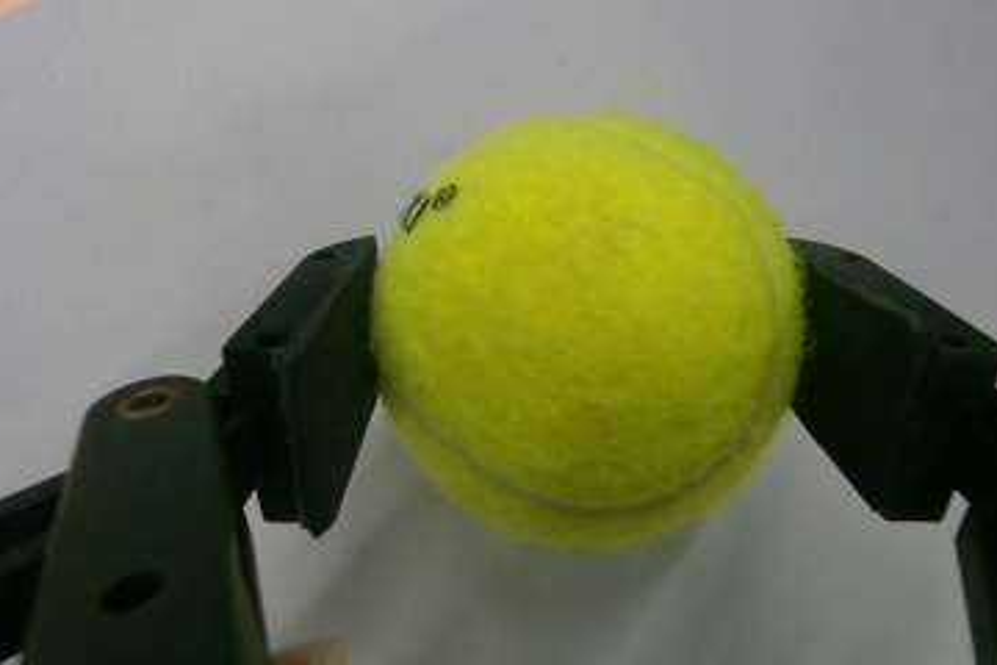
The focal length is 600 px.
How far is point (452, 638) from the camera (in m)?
0.113
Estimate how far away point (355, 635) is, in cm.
11.2
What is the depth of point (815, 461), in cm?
13.6
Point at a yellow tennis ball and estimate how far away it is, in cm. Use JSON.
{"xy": [588, 325], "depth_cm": 8.1}
